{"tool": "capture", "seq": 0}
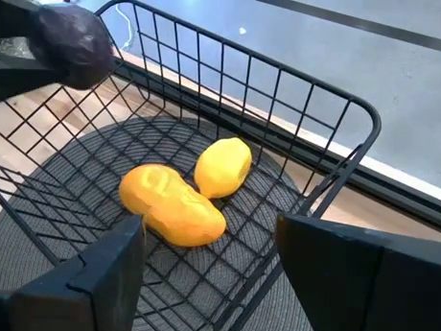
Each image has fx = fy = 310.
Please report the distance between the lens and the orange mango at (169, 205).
approximately 11.5 in
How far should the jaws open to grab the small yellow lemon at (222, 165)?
approximately 2.7 in
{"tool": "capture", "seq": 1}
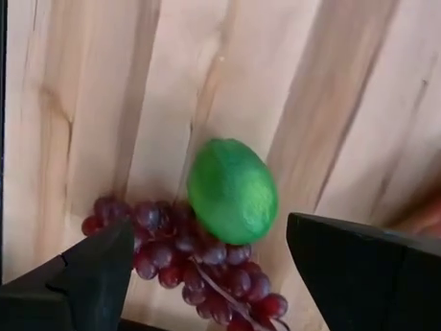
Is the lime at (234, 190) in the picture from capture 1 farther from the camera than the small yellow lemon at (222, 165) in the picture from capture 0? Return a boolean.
false
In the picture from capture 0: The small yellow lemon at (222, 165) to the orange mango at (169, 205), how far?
approximately 2.6 in
